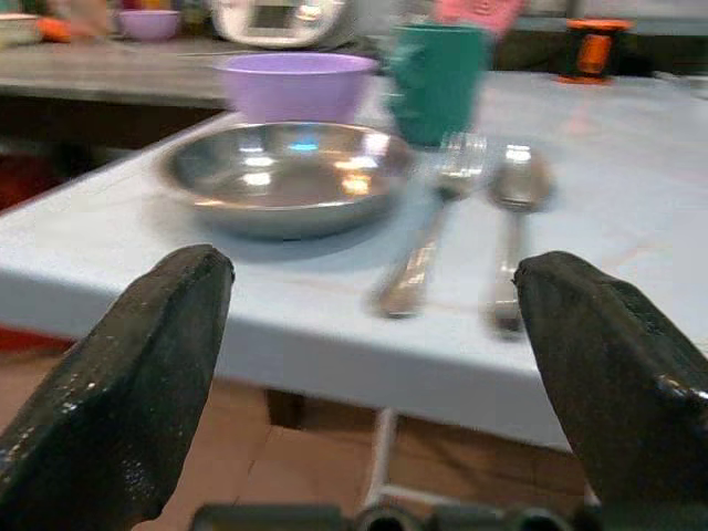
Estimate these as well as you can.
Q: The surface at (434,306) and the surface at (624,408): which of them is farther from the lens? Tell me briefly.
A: Farther: the surface at (434,306)
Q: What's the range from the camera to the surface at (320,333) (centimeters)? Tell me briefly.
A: Close to 17.2 centimetres.
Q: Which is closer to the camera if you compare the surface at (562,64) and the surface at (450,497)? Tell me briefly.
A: The surface at (562,64), by the look of it.
